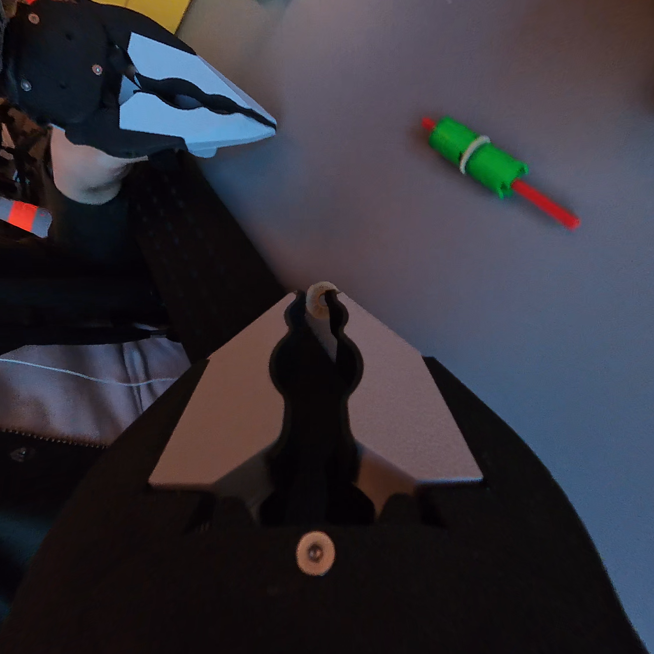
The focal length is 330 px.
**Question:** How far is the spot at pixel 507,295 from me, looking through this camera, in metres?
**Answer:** roughly 0.16 metres

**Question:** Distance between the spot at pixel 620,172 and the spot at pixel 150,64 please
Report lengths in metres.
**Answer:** roughly 0.27 metres

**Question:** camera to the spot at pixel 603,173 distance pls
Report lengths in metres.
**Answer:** roughly 0.14 metres

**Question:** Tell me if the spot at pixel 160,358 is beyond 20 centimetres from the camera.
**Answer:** yes

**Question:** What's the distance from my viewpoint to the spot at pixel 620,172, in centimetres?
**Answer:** roughly 14 centimetres

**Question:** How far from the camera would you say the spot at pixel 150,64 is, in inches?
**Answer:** roughly 8 inches

